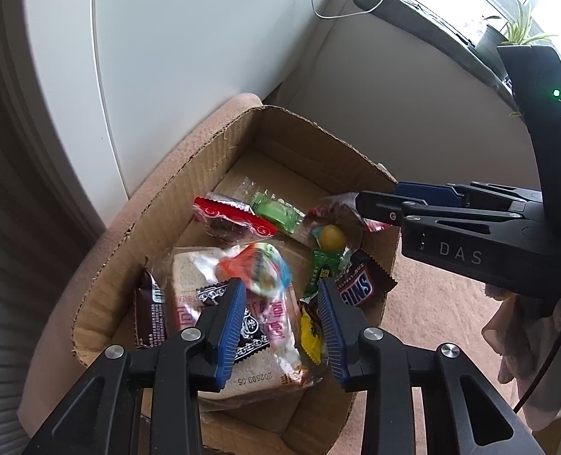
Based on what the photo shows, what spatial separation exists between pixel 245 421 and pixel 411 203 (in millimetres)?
192

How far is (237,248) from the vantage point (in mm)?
185

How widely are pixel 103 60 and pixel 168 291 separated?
0.489 feet

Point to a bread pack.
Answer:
[244,343]

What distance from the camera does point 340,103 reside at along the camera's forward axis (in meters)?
0.687

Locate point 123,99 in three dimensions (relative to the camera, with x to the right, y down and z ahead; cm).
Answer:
(-10.8, -8.7, 14.0)

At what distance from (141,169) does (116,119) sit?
78 mm

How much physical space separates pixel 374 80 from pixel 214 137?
1.930ft

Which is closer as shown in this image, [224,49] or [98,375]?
[98,375]

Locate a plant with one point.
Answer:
(520, 37)

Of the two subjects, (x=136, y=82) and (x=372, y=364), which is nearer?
(x=372, y=364)

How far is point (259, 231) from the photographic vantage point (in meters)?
0.171

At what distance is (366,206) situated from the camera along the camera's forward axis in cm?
16.7

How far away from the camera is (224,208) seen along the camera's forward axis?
0.537ft

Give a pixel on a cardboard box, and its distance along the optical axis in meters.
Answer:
(185, 207), 0.199 meters

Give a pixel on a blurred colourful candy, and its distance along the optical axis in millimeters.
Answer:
(263,269), 174 millimeters

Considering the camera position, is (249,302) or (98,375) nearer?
(98,375)

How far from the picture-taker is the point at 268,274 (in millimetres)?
173

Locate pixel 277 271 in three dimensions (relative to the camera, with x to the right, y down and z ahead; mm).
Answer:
(-2, 31, 179)

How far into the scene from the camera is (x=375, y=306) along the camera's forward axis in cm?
17.8

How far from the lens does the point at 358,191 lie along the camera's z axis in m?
0.266
